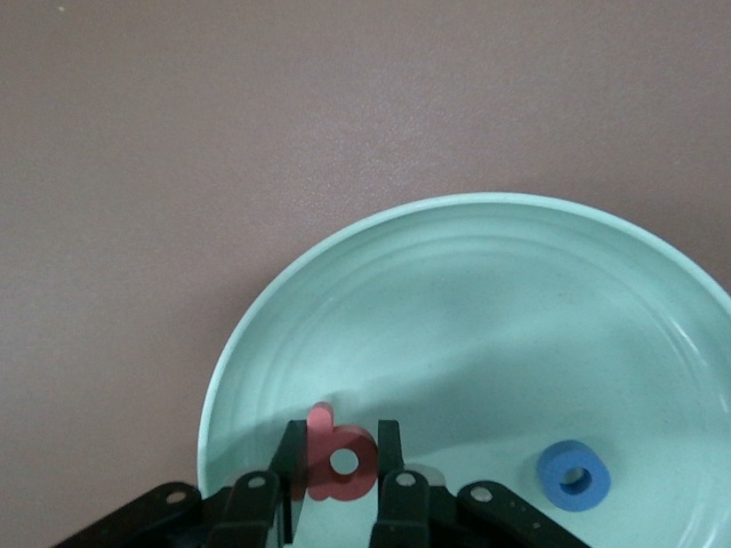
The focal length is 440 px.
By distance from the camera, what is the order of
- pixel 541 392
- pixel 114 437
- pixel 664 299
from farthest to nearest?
pixel 114 437, pixel 541 392, pixel 664 299

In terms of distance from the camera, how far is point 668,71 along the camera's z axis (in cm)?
15.2

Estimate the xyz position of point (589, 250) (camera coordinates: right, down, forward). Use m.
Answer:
(0.073, -0.009, 0.145)

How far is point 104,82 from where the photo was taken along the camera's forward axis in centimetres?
16.9

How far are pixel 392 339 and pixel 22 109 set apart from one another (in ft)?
0.56

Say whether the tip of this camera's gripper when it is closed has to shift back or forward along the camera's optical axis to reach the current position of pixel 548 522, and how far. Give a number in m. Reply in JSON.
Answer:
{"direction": "back", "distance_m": 0.066}

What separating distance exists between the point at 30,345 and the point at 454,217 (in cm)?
18.1

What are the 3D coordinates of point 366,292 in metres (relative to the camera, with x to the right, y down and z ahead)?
(-0.001, 0.005, 0.162)

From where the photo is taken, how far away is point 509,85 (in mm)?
157

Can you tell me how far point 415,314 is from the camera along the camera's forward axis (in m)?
0.16

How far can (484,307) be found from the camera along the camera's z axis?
6.35 inches

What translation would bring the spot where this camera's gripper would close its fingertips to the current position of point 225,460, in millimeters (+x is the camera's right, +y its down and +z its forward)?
(-42, 4, -3)

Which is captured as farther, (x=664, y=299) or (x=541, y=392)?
(x=541, y=392)

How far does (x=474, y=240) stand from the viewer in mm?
152

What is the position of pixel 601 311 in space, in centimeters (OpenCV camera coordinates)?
(8.2, 1.1, 15.5)

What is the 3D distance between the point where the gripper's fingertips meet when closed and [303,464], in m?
0.02

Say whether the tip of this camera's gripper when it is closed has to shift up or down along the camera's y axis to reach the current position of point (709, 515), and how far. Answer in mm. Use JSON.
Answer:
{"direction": "down", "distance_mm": 20}

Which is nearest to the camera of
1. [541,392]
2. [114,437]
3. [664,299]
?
[664,299]

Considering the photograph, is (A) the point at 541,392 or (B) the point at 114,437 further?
(B) the point at 114,437

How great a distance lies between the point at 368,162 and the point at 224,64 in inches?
2.57

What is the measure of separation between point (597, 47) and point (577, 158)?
38 millimetres

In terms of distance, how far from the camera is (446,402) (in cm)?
16.8

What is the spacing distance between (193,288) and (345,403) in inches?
2.97

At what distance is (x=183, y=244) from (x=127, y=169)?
0.04 meters

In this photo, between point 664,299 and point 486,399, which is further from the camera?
point 486,399

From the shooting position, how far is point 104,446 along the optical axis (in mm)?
187

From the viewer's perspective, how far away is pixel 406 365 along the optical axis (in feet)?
0.55
